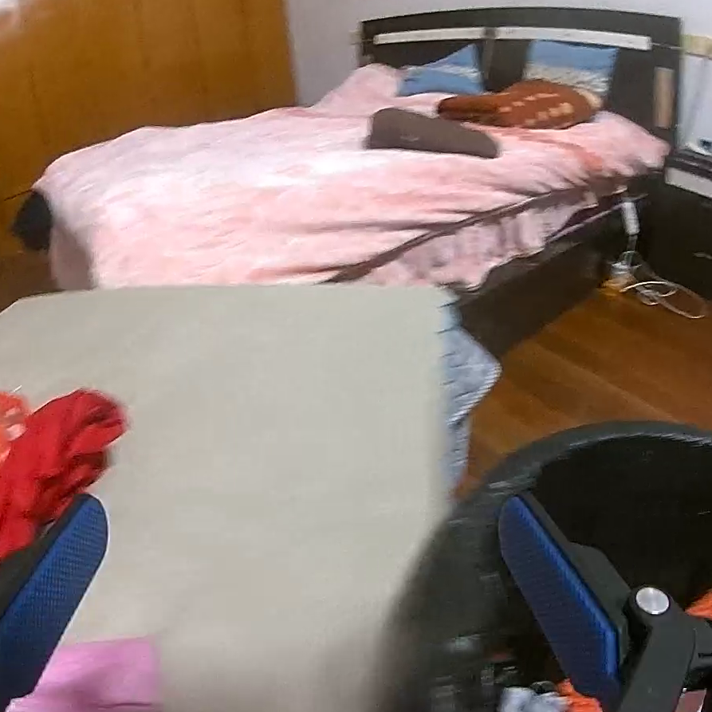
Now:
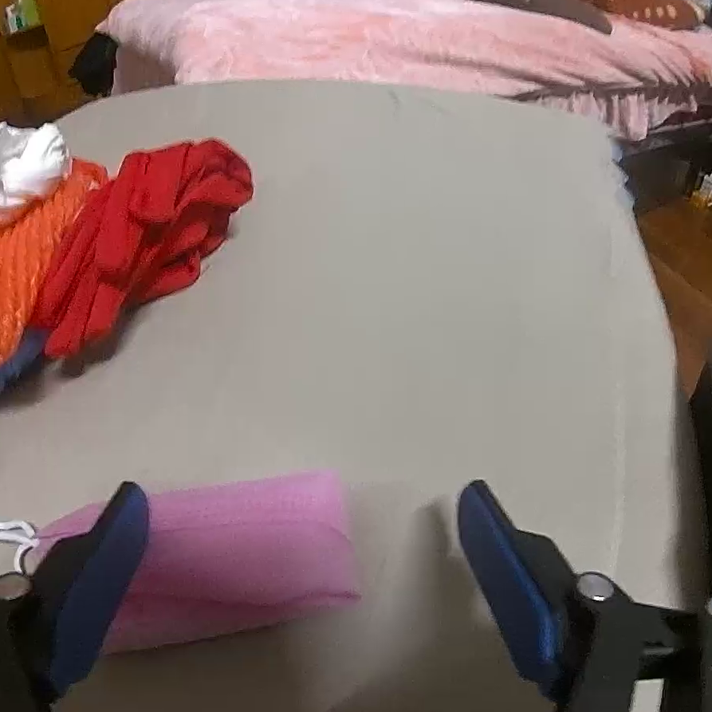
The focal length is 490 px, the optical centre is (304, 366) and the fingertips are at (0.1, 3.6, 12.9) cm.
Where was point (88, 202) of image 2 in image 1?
[7, 452]
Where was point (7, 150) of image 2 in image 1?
out of view
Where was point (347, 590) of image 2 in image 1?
[147, 702]
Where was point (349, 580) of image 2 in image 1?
[152, 698]
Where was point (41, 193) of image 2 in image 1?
out of view
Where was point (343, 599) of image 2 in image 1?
[147, 707]
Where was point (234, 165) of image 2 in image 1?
[109, 411]
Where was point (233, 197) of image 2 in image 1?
[108, 438]
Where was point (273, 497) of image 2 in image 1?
[111, 652]
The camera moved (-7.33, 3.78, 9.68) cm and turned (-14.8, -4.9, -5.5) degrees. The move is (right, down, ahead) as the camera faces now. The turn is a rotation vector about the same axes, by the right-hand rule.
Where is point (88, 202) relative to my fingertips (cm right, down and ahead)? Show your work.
Same point in image 1: (7, 452)
Lens distortion: too large to triangulate
Estimated depth ≈ 19.2 cm
Right of the camera ≈ -9.5 cm
Down from the camera ≈ -7.2 cm
From the fingertips = (right, down, depth) - fingertips = (-9.5, -7.2, 19.2) - (0.1, 3.6, 12.9) = (-9.6, -10.8, 6.3) cm
Between the fingers? no
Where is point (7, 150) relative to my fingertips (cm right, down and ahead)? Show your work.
Same point in image 1: out of view, so can't triangulate
Estimated depth ≈ 17.4 cm
Right of the camera ≈ -13.3 cm
Down from the camera ≈ -9.7 cm
From the fingertips = (right, down, depth) - fingertips = (-13.3, -9.7, 17.4) - (0.1, 3.6, 12.9) = (-13.4, -13.3, 4.5) cm
Between the fingers? no
